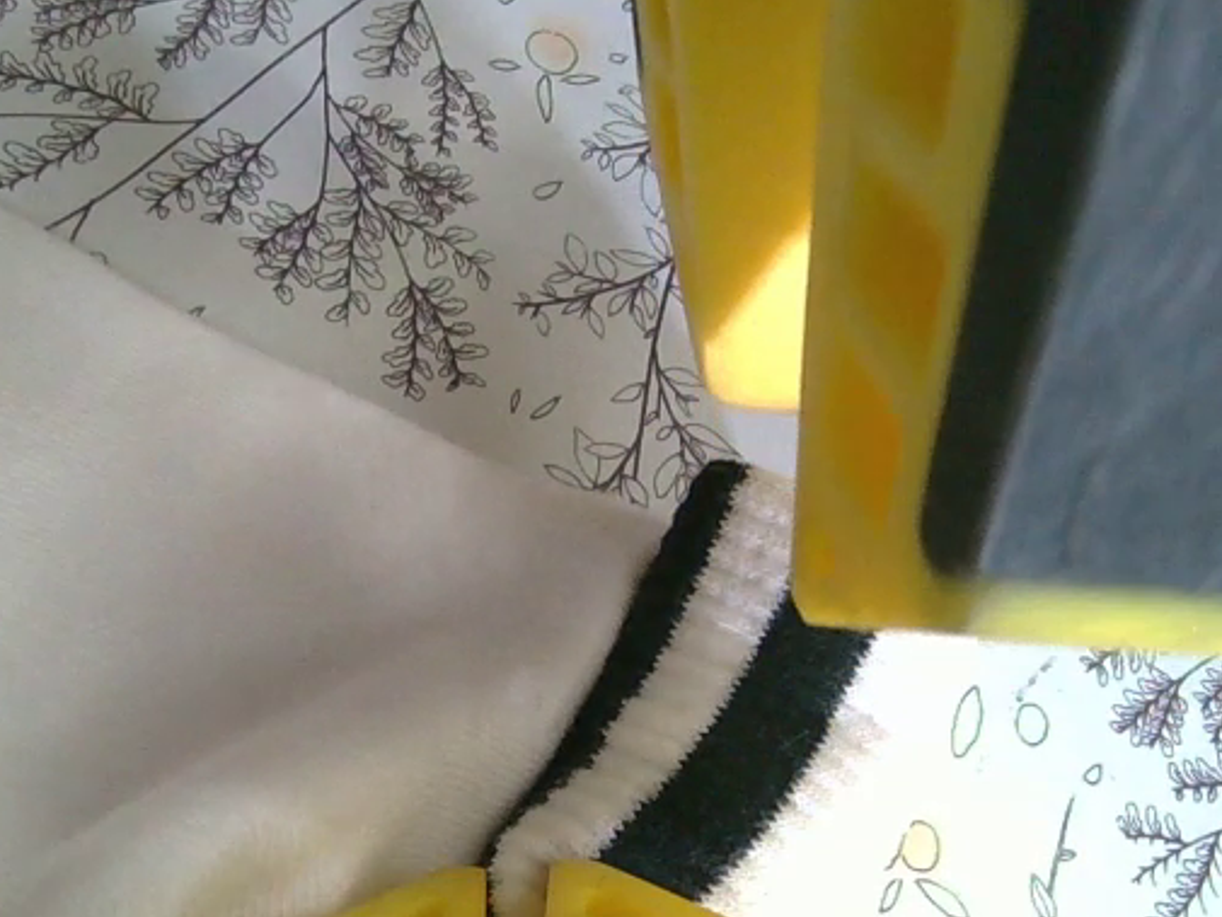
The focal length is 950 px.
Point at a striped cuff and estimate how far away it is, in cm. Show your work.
Position in the image: (715, 700)
Edges: (551, 762), (736, 866)
Apparent size = sqrt((736 - 551)^2 + (866 - 762)^2) = 212 px
Physical size: about 2.1 cm
Distance from the camera = focal length * physical size / apparent size = 950 * 2.1 / 212 = 9.4 cm
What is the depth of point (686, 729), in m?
0.10
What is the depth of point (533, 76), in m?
0.15
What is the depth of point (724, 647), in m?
0.10
